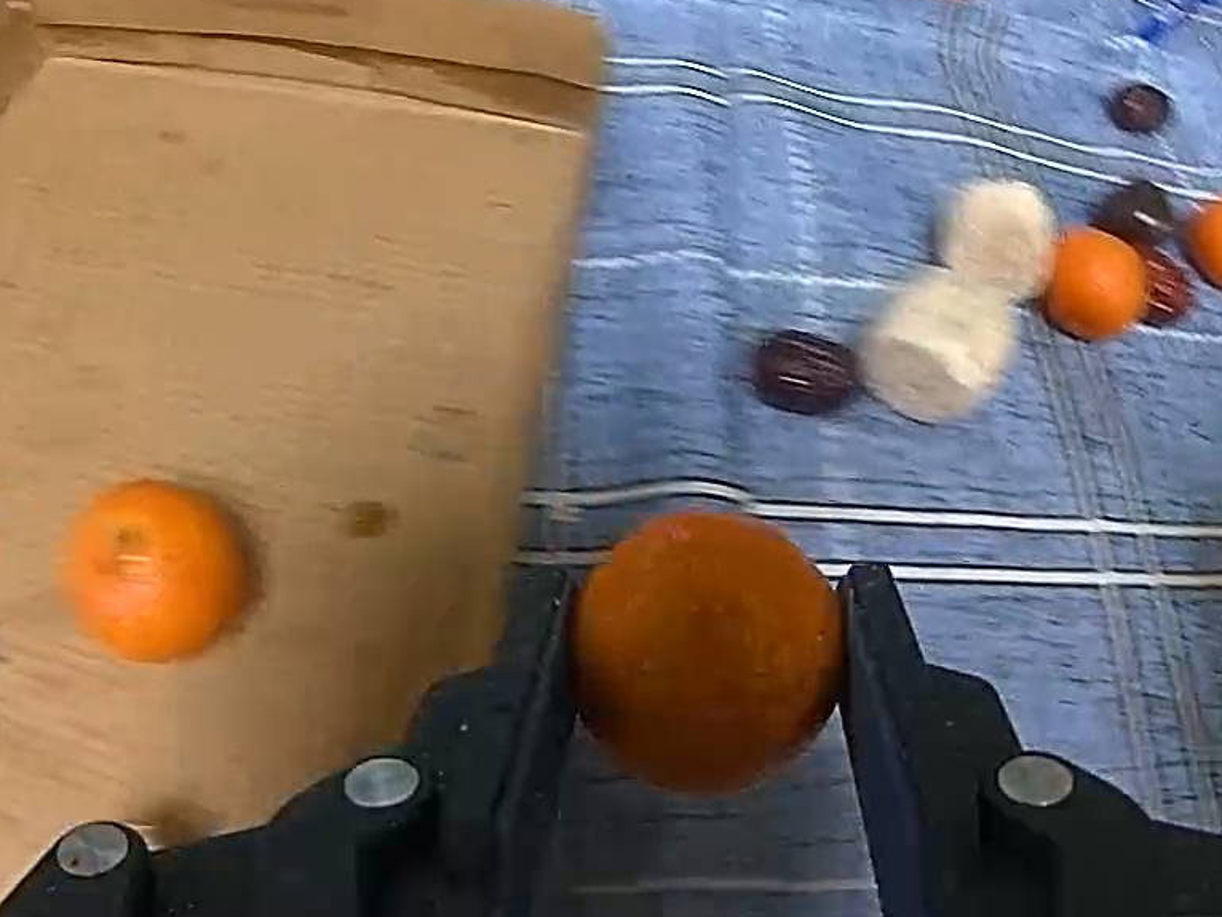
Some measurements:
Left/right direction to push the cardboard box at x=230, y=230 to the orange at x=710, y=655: right.
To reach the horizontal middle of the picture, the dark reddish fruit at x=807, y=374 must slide left.
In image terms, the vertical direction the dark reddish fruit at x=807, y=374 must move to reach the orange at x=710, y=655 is down.
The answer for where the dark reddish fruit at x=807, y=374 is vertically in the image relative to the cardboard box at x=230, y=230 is down.
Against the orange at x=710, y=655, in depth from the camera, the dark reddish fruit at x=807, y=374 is farther.
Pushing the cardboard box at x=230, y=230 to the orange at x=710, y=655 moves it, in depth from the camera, closer
